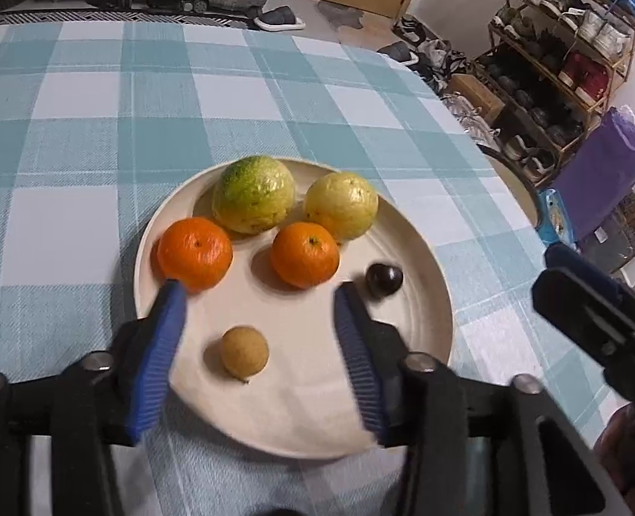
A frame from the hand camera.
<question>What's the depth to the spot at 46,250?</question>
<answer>20.0cm</answer>
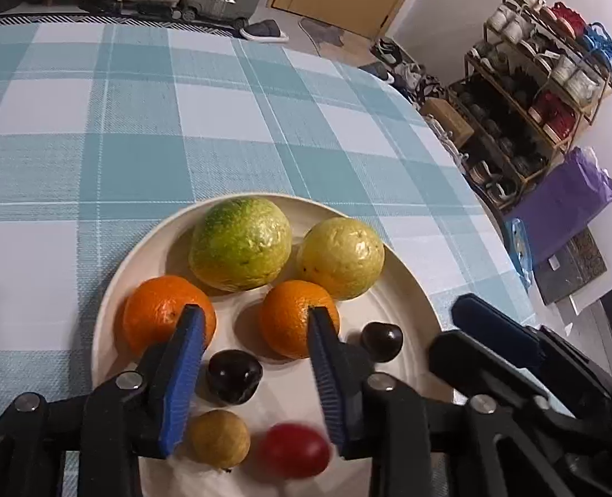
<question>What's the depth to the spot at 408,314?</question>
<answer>23.9cm</answer>
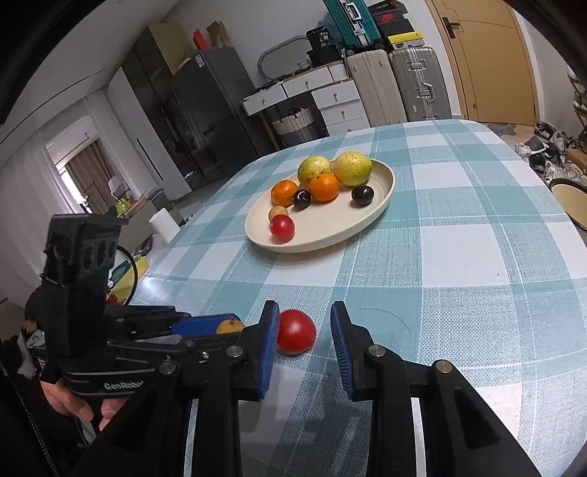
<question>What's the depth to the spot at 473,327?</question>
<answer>11.6cm</answer>
